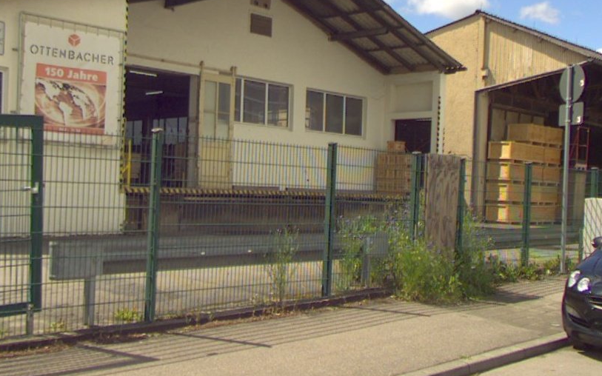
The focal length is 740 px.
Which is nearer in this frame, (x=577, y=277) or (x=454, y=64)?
(x=577, y=277)

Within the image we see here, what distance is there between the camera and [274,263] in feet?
26.3

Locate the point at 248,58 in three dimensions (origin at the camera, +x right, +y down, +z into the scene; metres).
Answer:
(-1.47, -3.45, 20.24)

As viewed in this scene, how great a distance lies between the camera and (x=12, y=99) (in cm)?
1291

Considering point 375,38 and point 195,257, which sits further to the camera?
point 375,38

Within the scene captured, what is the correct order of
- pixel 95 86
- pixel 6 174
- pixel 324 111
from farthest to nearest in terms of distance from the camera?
pixel 324 111
pixel 95 86
pixel 6 174

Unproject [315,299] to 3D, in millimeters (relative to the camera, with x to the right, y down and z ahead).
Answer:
(135, 1174, 8163)

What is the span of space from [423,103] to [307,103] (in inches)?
174

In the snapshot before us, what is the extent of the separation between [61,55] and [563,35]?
2312 cm

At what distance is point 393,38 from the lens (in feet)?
75.4

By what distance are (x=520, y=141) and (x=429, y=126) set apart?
16.0 feet

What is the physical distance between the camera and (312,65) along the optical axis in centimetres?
2220

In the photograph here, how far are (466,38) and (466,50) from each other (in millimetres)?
428

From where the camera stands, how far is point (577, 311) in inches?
292

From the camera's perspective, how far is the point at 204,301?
24.5 feet

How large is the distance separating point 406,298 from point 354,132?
1529cm

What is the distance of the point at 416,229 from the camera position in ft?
31.7

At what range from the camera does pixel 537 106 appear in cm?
3014

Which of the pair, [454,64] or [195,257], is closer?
[195,257]

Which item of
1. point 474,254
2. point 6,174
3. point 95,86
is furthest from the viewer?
point 95,86

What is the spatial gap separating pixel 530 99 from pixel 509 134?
84.9 inches

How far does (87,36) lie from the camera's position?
13.9 meters

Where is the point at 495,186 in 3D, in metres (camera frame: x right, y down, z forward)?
(6.82, -0.07, 27.55)
